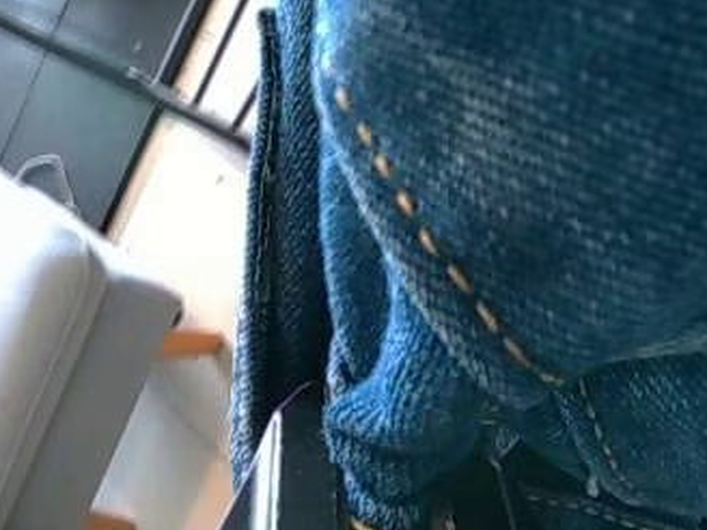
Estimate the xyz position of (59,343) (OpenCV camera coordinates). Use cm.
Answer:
(-33.6, 9.0, 98.3)

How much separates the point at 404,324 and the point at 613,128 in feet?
0.071

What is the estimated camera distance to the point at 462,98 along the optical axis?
62 millimetres

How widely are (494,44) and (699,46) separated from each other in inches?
0.51

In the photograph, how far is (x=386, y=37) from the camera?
2.49 inches

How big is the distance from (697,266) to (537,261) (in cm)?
1.1

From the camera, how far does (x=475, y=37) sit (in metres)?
0.061

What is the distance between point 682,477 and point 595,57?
4.8 cm

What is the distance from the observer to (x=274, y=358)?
101 mm

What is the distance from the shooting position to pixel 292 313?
9.7 centimetres

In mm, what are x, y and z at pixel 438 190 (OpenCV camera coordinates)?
(6, -5, 64)

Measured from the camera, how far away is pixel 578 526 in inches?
4.54

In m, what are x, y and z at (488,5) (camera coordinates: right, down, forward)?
(0.009, -0.018, 0.060)

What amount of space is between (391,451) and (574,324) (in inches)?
0.75

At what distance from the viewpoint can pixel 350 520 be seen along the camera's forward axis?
75 millimetres

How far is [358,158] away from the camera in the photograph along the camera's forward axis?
0.066 meters

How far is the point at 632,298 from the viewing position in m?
0.064
